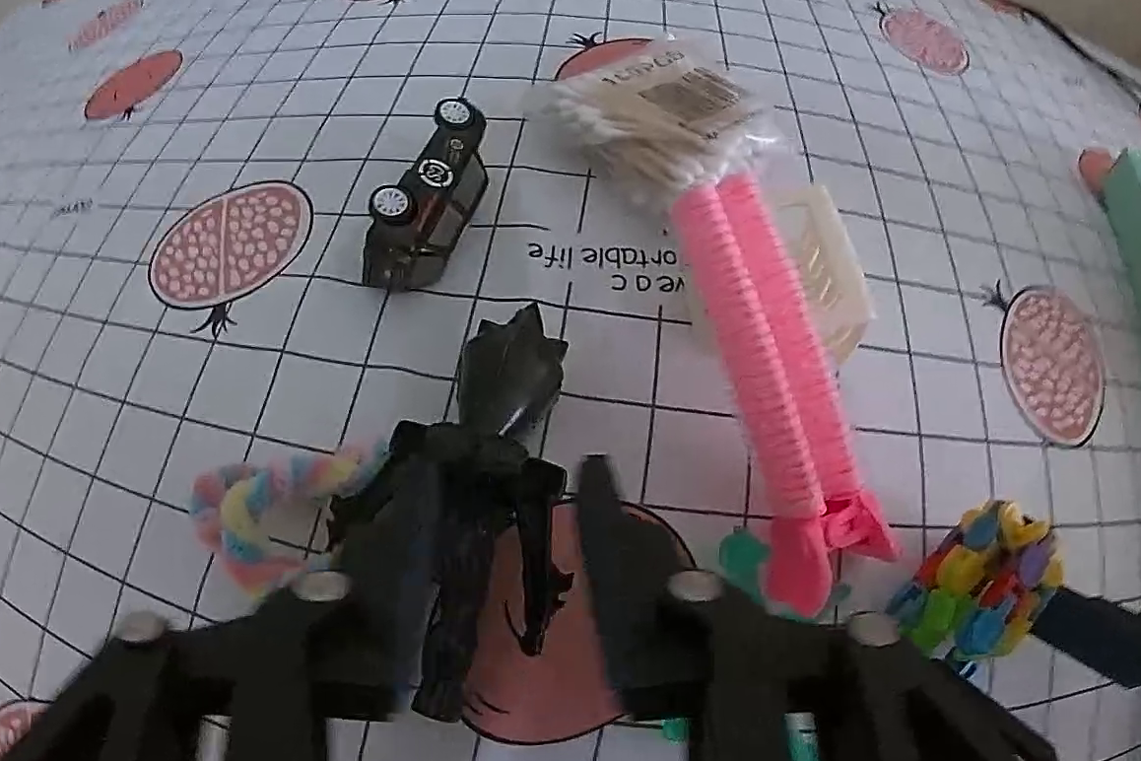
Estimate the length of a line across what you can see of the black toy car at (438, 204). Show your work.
True size ≈ 2.6 cm
Opposite edges: (397, 182), (470, 221)
Size in pixels = sqrt((470 - 397)^2 + (221 - 182)^2) = 83 px
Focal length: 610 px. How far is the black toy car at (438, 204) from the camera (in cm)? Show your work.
Depth = focal length * true size / size in pixels = 610 * 2.6 / 83 = 19.1 cm
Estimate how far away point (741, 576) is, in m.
0.129
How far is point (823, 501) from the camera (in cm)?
12.3
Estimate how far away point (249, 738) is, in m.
0.049
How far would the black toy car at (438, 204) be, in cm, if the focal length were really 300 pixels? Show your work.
Depth = focal length * true size / size in pixels = 300 * 2.6 / 83 = 9.4 cm
